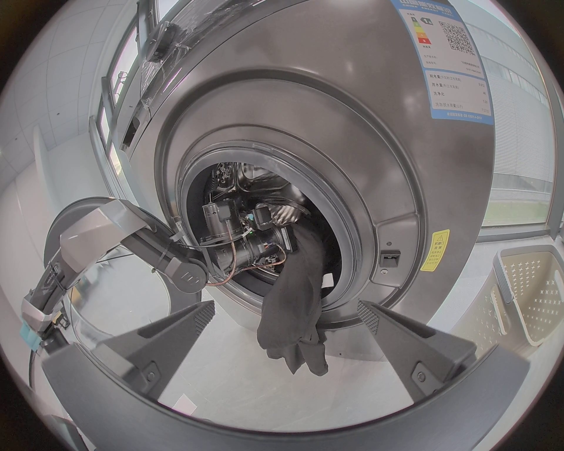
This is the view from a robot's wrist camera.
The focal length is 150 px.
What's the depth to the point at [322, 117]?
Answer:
Around 10.1 cm.
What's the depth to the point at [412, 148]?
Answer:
Around 8.3 cm.
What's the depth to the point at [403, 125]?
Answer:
Around 7.8 cm.
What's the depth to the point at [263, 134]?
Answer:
Around 12.9 cm.
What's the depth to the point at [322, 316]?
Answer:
Around 26.5 cm.
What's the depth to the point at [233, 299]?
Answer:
Around 39.1 cm.
